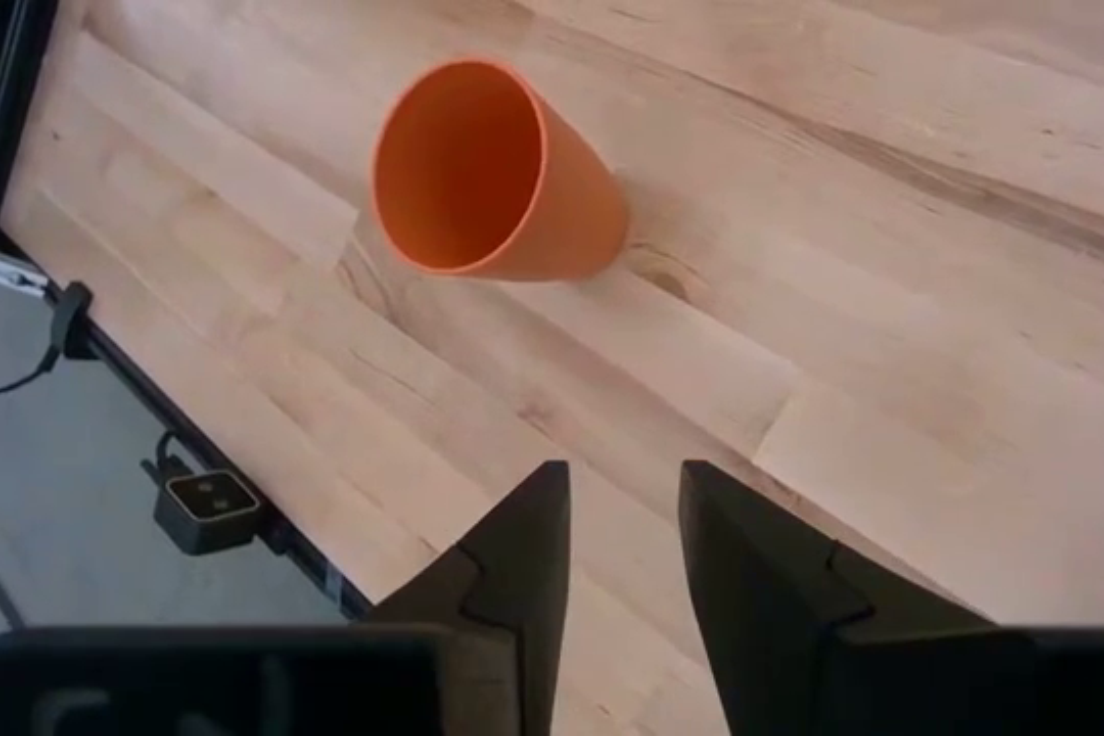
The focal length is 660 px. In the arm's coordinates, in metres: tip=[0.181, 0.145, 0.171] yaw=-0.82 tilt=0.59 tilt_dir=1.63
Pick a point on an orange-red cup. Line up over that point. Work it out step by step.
Orange-red cup: pixel (497, 195)
Where the gripper would land: (801, 418)
Error right in the picture ≈ -0.134 m
Error up in the picture ≈ 0.103 m
Picture right, in the arm's axes = (cos(yaw), sin(yaw)) = (cos(-0.82), sin(-0.82)) = (0.682, -0.731)
Picture up, in the arm's axes = (-sin(yaw), cos(yaw)) = (0.731, 0.682)
Move = error right × picture right + error up × picture up = -0.134 × (0.682, -0.731) + 0.103 × (0.731, 0.682) = (-0.016, 0.168) m
Goal = tip + move = (0.181, 0.145) + (-0.016, 0.168) = (0.165, 0.313) m
Length of the move = √((-0.016)² + 0.168²) = 0.169 m
Already lined up (within 0.02 m)? 0.169 ≥ 0.02, so no
